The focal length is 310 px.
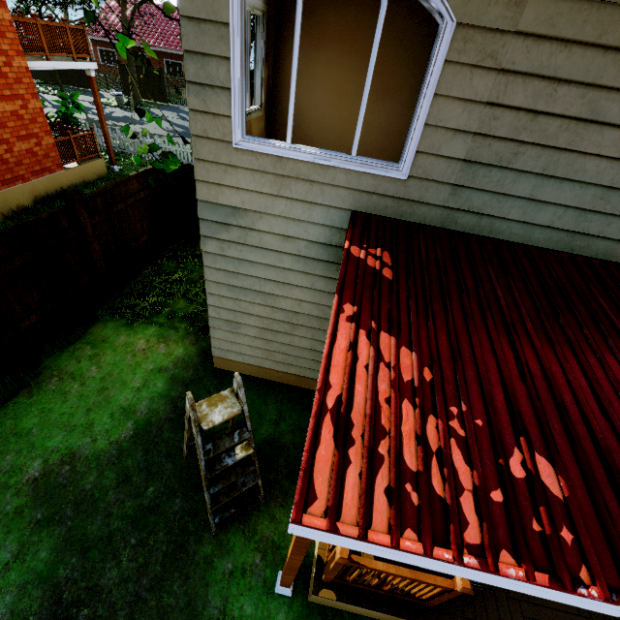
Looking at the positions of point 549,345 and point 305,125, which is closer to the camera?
point 549,345

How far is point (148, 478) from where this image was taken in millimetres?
4484

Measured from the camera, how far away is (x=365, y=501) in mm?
1656

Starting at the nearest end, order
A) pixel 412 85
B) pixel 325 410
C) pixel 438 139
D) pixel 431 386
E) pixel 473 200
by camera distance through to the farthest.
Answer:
1. pixel 325 410
2. pixel 431 386
3. pixel 438 139
4. pixel 473 200
5. pixel 412 85

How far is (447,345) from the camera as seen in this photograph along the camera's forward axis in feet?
8.19

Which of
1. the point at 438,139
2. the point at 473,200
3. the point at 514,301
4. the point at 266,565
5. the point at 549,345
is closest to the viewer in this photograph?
the point at 549,345

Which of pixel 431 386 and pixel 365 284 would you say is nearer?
pixel 431 386

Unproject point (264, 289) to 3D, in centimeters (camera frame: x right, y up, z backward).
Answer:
(-69, 32, -473)

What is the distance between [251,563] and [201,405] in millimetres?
2235

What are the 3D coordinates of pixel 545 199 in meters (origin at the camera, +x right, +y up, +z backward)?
(2.53, 1.19, -3.33)

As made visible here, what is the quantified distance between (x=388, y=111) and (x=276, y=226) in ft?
11.4

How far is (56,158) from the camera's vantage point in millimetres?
10516

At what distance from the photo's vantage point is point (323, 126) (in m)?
5.93

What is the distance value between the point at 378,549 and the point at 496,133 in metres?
3.63

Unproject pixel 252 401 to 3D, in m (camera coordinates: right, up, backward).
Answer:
(-1.06, -1.68, -5.68)

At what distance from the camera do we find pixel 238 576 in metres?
3.79

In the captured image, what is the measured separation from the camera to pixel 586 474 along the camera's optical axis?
1.89m

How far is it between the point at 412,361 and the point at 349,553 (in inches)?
81.0

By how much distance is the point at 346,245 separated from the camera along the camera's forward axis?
10.7 feet

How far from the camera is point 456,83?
2885 millimetres

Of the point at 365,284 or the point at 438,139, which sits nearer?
the point at 365,284

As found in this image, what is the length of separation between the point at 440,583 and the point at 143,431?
446 cm

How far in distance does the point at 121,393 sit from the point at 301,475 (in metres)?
5.00
